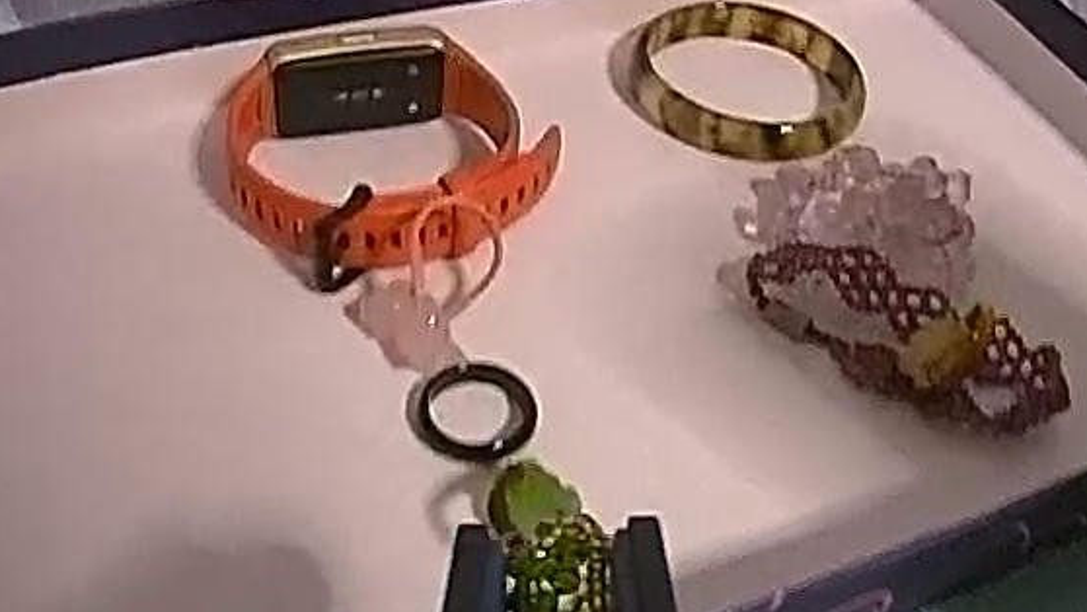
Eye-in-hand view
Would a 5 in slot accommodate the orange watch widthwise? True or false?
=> True
